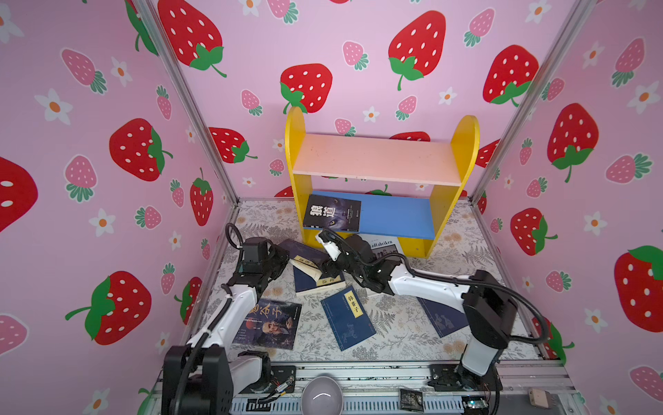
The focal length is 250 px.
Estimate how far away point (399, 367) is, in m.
0.787
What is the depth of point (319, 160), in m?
0.784
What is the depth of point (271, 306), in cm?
88.2
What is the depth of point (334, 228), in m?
0.931
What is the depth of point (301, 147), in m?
0.835
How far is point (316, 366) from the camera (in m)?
0.788
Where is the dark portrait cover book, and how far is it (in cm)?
(274, 324), 84.9 cm
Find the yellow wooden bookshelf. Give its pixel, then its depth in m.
(308, 156), 0.793 m
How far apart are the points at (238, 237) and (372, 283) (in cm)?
36.6
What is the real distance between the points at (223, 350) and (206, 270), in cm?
72.2
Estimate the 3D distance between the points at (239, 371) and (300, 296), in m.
0.391
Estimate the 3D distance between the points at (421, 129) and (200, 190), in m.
0.911
